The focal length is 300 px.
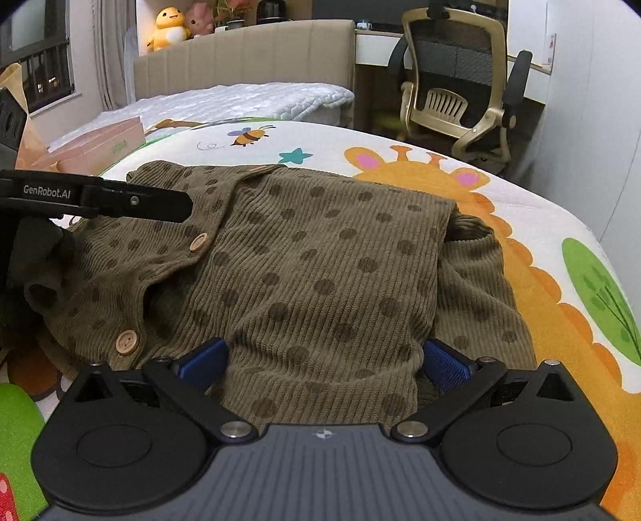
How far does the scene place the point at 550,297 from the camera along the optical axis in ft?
0.586

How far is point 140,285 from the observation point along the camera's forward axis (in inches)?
5.86

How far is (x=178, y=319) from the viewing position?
150mm

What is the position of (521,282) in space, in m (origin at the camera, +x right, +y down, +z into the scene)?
(0.146, 0.007, 0.191)

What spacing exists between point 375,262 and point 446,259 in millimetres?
61

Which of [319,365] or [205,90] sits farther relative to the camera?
[205,90]

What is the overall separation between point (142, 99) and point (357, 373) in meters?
2.181

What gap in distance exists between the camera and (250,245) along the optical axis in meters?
0.169

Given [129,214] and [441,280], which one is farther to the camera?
[441,280]

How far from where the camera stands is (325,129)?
44.1cm

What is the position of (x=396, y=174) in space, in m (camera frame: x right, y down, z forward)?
(0.078, -0.110, 0.318)

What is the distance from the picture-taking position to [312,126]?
0.450 metres

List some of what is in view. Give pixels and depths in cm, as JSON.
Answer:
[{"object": "beige office chair", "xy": [461, 88], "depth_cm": 95.5}]

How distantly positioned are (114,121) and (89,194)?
50.50 inches

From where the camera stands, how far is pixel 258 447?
50mm

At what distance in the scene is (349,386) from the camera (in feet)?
0.391

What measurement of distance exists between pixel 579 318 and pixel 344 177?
21.1cm

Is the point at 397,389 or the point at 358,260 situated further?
the point at 358,260
